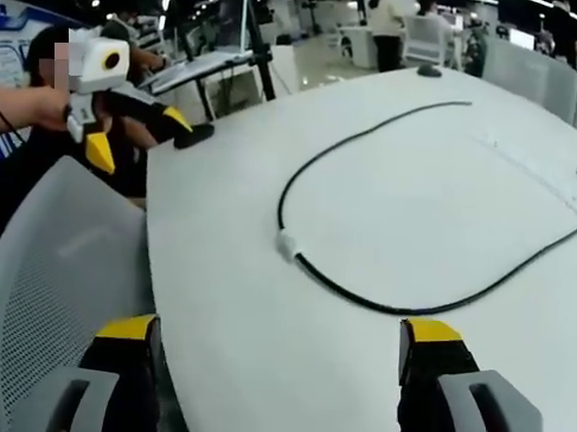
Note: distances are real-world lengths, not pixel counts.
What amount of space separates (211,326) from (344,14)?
5.980m

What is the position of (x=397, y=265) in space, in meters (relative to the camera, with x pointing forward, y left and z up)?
(0.228, -0.108, -0.050)

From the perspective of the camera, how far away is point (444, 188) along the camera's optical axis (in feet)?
0.961

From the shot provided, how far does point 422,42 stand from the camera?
1.900m

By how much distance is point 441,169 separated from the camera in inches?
12.66

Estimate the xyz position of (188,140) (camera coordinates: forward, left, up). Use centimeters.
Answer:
(49.8, 21.6, 16.4)

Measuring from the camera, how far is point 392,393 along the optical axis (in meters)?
0.144

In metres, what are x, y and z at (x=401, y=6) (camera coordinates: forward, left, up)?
(2.108, -1.519, 2.618)

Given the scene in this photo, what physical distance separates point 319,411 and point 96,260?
0.900 ft

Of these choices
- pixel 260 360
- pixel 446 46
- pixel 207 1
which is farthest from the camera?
pixel 207 1

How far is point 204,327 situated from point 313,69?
453.3 centimetres

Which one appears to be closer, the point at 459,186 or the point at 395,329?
the point at 395,329

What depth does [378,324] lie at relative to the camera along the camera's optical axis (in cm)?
19.0

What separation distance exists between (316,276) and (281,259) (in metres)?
0.044

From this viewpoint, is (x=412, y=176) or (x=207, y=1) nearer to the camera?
(x=412, y=176)

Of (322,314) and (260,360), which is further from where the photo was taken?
(322,314)

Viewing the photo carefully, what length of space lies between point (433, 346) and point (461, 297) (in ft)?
0.513

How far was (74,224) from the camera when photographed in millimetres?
220

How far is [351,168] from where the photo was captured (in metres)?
0.355

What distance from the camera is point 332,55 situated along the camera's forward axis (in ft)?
13.949

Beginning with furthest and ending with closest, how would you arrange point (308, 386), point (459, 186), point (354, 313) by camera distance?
point (459, 186), point (354, 313), point (308, 386)

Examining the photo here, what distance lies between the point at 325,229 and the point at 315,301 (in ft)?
0.292

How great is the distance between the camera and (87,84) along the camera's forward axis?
186 millimetres
